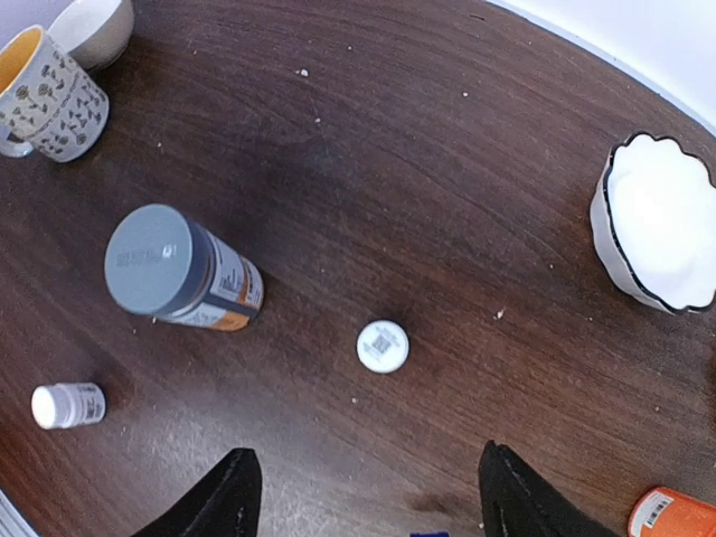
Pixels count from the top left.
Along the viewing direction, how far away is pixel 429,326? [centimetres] 24.7 cm
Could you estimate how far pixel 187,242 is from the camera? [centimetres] 15.4 cm
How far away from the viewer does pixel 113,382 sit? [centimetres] 24.7 cm
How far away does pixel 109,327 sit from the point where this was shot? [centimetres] 25.7 cm
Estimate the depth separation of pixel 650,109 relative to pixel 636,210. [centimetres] 5.9 cm
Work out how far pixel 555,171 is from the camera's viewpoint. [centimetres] 26.7 cm
